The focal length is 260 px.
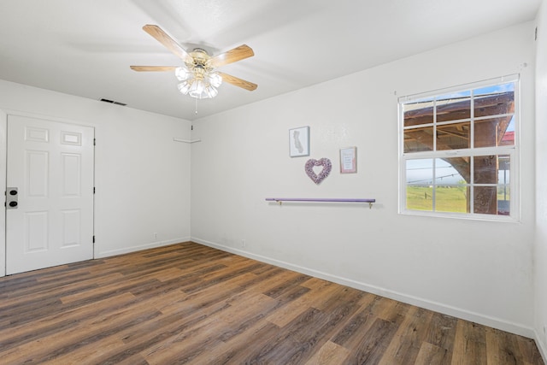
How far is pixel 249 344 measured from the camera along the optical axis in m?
2.05

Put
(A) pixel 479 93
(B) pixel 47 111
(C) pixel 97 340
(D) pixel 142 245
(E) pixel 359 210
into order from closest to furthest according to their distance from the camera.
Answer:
(C) pixel 97 340, (A) pixel 479 93, (E) pixel 359 210, (B) pixel 47 111, (D) pixel 142 245

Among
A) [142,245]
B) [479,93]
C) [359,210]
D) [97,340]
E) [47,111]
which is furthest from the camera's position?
[142,245]

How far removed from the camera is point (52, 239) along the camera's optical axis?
3863mm

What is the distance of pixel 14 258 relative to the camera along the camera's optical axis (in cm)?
354

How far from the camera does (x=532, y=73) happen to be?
6.98 feet

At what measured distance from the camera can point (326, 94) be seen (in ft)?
11.2

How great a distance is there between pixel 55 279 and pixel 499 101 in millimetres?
5474

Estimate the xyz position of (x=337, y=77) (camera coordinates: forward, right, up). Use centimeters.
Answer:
(328, 82, 135)

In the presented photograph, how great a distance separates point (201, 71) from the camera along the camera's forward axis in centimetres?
246

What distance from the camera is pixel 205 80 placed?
8.30 feet

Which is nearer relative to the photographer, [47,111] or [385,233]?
[385,233]

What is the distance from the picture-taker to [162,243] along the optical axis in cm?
509

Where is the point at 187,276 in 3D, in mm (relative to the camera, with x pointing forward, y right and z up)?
(3494, -1177, -1288)

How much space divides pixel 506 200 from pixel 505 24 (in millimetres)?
1528

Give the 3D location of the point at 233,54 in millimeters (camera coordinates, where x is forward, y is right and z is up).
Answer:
(2184, -340, 1097)

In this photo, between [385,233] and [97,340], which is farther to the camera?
[385,233]

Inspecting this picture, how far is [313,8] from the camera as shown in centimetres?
202

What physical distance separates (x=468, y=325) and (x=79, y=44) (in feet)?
14.9

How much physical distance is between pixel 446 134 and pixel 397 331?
6.45ft

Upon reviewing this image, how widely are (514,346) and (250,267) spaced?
2918 mm

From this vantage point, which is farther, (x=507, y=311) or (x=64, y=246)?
(x=64, y=246)

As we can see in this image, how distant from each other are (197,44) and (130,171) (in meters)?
3.09
